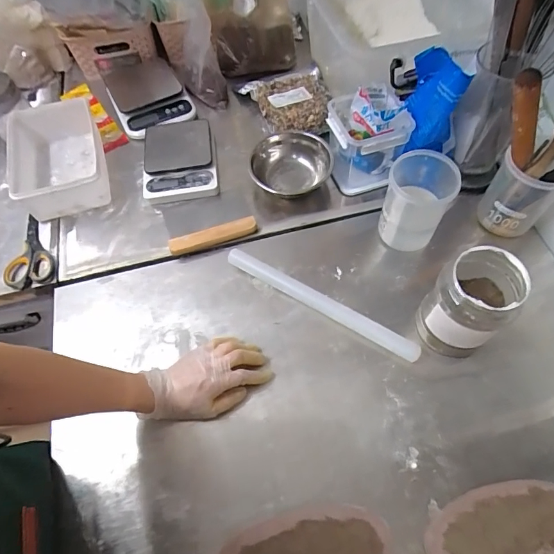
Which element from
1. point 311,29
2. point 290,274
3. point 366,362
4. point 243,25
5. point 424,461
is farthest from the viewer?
point 311,29

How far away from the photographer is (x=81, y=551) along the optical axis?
483 mm

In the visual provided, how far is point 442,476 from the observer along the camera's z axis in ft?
1.656

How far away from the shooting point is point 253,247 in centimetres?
68.3

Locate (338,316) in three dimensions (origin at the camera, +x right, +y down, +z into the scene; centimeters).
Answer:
(9.3, 5.9, 60.3)

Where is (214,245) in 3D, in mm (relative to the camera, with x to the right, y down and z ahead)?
(-106, -53, 683)

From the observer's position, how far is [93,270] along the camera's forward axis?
67.4cm

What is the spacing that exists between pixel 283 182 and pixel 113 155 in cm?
35.5

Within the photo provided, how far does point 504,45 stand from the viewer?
558 mm

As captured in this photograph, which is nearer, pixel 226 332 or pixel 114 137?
pixel 226 332

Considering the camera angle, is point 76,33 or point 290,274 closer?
point 290,274

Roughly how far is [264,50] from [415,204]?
544mm

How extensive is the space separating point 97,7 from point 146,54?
15.6 cm

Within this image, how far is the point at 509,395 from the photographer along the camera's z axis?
0.542 meters

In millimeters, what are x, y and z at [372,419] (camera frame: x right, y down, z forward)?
(128, 190, 538)

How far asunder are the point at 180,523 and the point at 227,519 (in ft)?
0.191

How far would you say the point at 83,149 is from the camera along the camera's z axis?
0.800 meters

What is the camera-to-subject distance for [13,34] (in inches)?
31.96

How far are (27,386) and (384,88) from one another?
63.6cm

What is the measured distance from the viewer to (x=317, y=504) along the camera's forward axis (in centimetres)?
49.6

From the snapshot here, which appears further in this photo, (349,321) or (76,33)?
(76,33)

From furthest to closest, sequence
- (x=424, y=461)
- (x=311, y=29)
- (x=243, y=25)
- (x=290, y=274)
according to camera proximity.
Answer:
(x=311, y=29)
(x=243, y=25)
(x=290, y=274)
(x=424, y=461)

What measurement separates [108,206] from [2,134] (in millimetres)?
322
